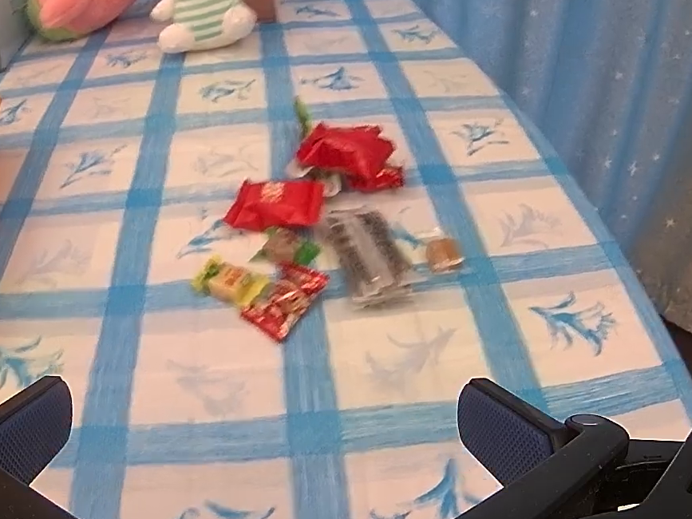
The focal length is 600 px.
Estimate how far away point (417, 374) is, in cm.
33.4
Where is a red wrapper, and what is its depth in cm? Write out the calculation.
Pixel: (263, 204)
Endpoints: (230, 206), (321, 205)
Size in pixels = √((321 - 230)² + (206 - 205)²) = 91 px
Actual size ≈ 6.5 cm
Depth = focal length × actual size / size in pixels = 600 × 6.5 / 91 = 42.9 cm
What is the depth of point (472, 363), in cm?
33.6
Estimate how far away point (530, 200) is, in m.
0.444
